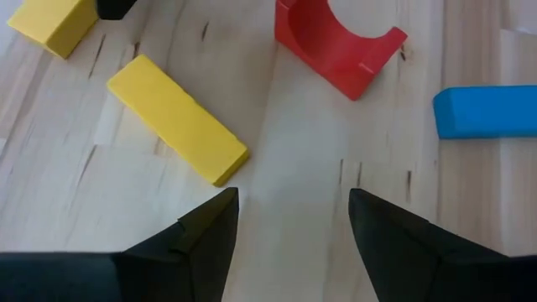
how far is the yellow block located at x=176, y=117 in front of gripper along the direction its pointing
No need to be exact.
Answer: 34 millimeters
In end-effector terms, how much left/right and up/down until the tool tip points at the red arch-shaped block located at x=336, y=47? No need to be exact.
Answer: 25 millimeters right, then 59 millimeters up
hmm, the blue block located at x=487, y=113... left of my hand or right?
Answer: Right
Does the yellow block located at x=176, y=117 lie left or right of the jaws?
Answer: Left
how far is the blue block located at x=487, y=113 in front of gripper along the direction its pointing
No need to be exact.
Answer: 40 millimeters
How far does the hand have to reach forward to get level with the red arch-shaped block located at x=336, y=47? No need to be exact.
Answer: 60 millimeters
In the wrist-mounted camera's frame, is an up or a down shift needed to point at the yellow block located at x=176, y=117?
Answer: Up
